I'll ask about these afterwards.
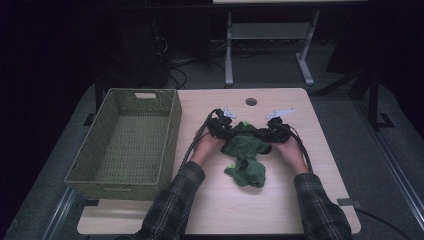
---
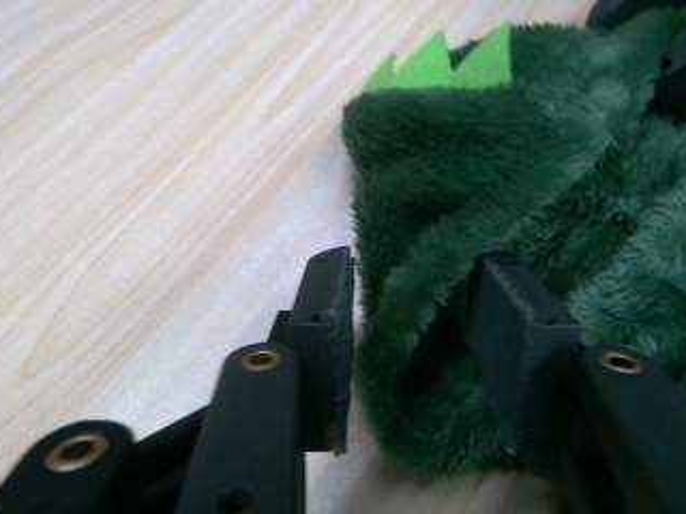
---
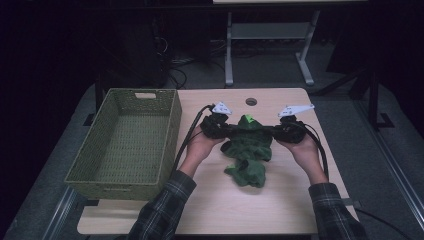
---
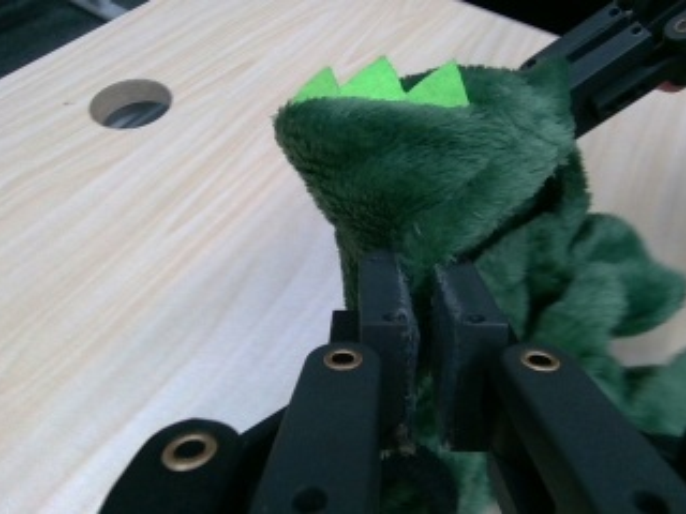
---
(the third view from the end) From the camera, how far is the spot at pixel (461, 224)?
Somewhere near 9.3 cm.
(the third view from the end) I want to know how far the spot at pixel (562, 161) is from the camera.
9.0 cm, roughly.
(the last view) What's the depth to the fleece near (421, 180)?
The camera is 9.2 cm from the fleece near (421, 180).
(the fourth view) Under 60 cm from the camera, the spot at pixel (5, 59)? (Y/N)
N
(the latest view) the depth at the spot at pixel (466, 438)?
Estimated at 7.5 cm.
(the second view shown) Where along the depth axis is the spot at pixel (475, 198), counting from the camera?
Close to 9.8 cm.
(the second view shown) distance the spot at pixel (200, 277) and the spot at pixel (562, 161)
Around 9.7 cm, point to point.
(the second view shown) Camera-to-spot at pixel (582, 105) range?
I'd say 9.1 cm.
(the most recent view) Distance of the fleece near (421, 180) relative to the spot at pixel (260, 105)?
Best guess: 24.1 cm.
